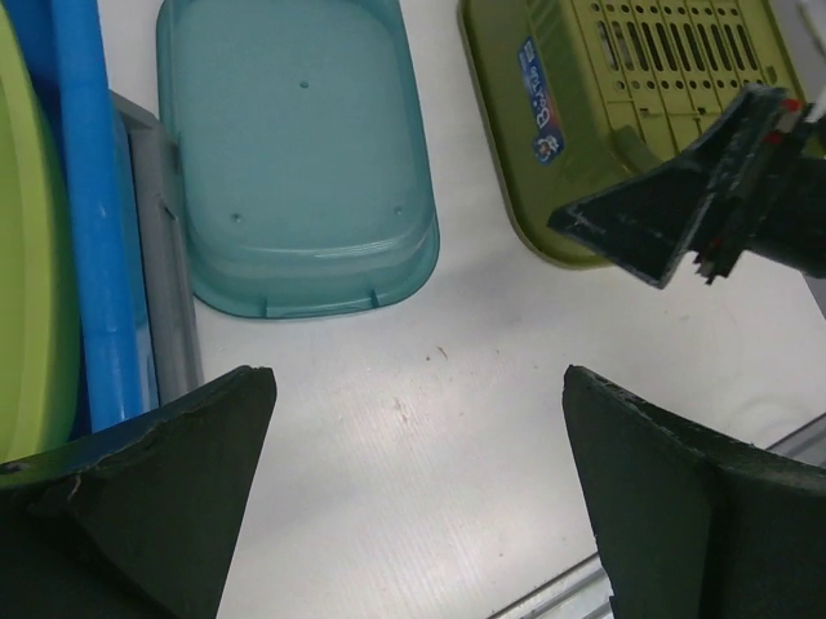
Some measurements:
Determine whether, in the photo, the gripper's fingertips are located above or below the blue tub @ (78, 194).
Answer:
The gripper's fingertips appear below the blue tub @ (78, 194) in the photo.
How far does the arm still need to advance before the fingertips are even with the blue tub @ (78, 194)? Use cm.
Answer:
8.9 centimetres.
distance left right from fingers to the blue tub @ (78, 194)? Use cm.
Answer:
Just about 14.2 centimetres left.
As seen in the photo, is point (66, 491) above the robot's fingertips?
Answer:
No.
